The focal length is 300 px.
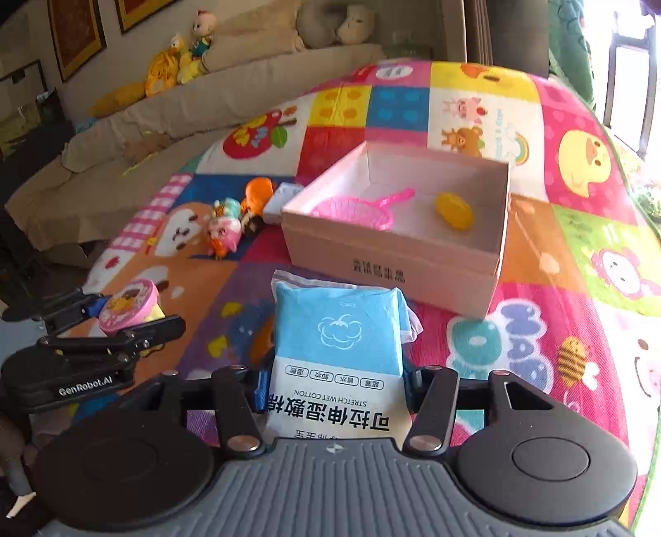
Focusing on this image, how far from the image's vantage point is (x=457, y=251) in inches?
8.36

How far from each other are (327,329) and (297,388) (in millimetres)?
26

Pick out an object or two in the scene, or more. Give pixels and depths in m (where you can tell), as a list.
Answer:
- blue-and-white wet cotton pack [337, 351]: 0.110 m
- pink lid [128, 308]
- pink toy strainer [360, 211]: 0.345 m
- yellow oval toy [453, 212]: 0.324 m

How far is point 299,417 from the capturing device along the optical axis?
0.095 metres

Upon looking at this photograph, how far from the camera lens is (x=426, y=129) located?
0.425 meters

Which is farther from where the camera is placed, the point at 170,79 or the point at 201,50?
the point at 170,79

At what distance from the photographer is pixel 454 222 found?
32.8cm

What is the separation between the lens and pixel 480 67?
17.19 inches

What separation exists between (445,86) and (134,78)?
6.071 feet

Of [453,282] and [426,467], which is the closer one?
[426,467]

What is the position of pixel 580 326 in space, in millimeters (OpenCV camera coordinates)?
(226, 44, 214)

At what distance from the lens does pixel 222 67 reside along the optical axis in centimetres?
102.2

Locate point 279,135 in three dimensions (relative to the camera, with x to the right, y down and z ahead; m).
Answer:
(-0.093, -0.243, 0.475)

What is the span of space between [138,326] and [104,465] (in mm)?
137

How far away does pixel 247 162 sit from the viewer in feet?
1.576

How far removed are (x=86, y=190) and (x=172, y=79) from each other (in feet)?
2.345

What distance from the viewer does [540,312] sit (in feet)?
0.762

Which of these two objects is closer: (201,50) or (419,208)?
(419,208)
